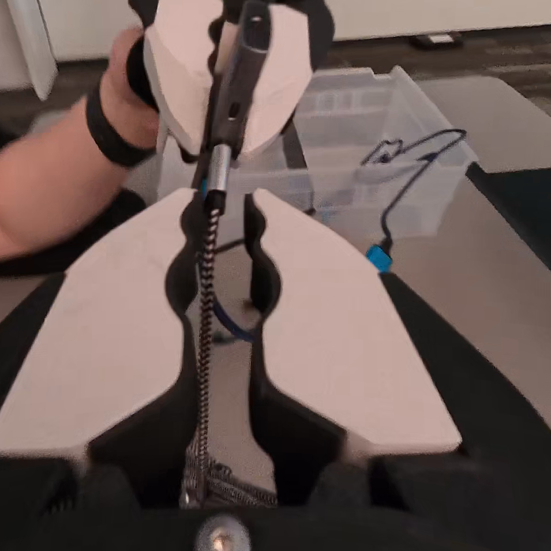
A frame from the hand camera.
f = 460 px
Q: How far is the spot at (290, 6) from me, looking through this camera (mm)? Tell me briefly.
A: In this image, the depth of the spot at (290, 6) is roughly 200mm.
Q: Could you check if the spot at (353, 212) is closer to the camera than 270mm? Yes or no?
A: no
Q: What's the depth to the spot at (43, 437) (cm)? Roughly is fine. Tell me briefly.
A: Looking through the camera, the spot at (43, 437) is about 7cm away.
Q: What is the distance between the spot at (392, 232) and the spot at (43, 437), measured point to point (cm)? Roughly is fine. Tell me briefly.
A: The 3D distance between the spot at (392, 232) and the spot at (43, 437) comes to 46cm.
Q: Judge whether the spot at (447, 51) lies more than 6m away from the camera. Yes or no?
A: no
